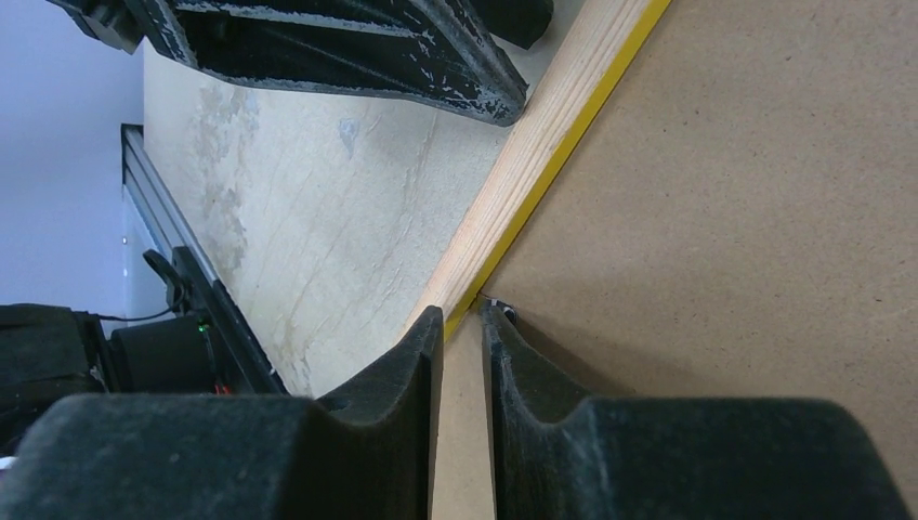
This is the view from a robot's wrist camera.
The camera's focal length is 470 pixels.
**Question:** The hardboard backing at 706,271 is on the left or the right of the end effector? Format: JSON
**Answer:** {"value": "right"}

